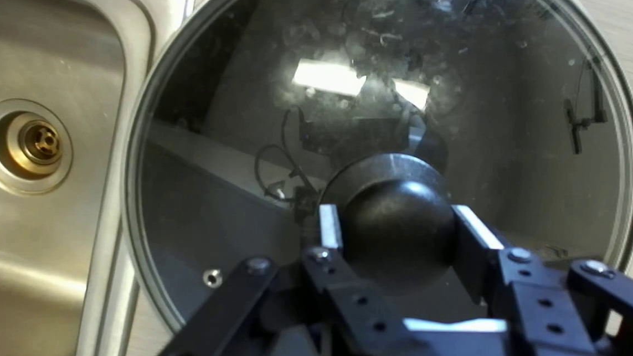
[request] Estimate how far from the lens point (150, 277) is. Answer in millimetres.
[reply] I'd say 209 millimetres.
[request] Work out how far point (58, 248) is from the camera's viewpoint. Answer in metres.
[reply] That's 0.51 metres.
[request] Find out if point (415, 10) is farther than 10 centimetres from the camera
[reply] Yes.
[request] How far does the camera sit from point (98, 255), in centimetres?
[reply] The depth is 32 centimetres.
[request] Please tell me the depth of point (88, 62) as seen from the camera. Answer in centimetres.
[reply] I'd say 46 centimetres.
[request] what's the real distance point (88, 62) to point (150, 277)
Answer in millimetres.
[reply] That's roughly 351 millimetres.
